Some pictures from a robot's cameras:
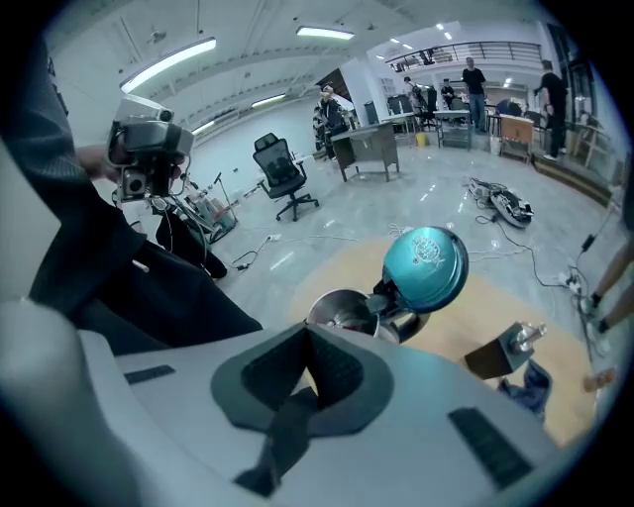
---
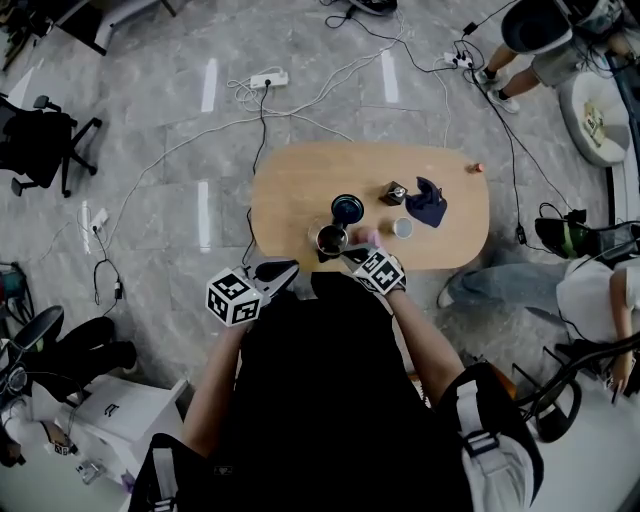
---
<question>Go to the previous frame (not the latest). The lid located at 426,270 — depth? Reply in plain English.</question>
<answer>The lid located at 426,270 sits 0.4 ft from the camera.</answer>
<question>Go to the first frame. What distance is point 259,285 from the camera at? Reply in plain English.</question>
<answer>Point 259,285 lies at roughly 4.6 ft from the camera.</answer>
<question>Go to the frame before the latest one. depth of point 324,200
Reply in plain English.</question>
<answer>Point 324,200 sits 6.9 ft from the camera.</answer>
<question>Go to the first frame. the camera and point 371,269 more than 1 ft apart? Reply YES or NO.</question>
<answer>YES.</answer>
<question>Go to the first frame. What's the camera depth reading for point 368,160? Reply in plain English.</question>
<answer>Point 368,160 lies at roughly 6.7 ft from the camera.</answer>
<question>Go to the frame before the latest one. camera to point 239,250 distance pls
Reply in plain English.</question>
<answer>The depth of point 239,250 is 6.9 ft.</answer>
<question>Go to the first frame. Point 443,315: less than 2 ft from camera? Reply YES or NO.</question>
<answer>YES.</answer>
